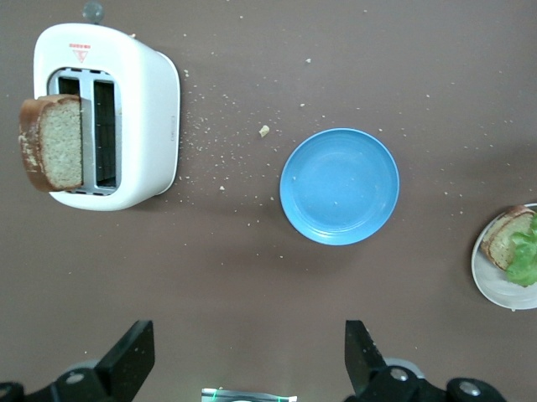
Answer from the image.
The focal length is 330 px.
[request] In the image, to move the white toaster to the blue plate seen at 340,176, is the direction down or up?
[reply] Down
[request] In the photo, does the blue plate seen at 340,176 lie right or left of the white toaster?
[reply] Right
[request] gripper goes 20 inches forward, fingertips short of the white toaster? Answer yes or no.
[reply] No
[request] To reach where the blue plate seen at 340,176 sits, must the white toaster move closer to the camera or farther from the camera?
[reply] Farther
